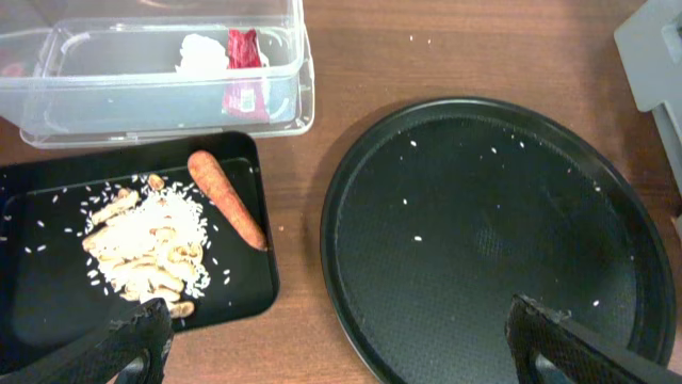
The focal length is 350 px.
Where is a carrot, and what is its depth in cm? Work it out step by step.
Pixel: (207, 172)
Endpoints: (194, 153), (257, 249)
Size in the image = √((257 - 194)² + (249 - 153)²) = 115 px
True size ≈ 11.8 cm
Distance from the camera = focal length · true size / size in the image = 350 · 11.8 / 115 = 35.9 cm
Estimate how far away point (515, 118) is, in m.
0.43
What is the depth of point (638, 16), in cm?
49.6
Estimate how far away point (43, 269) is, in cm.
32.2
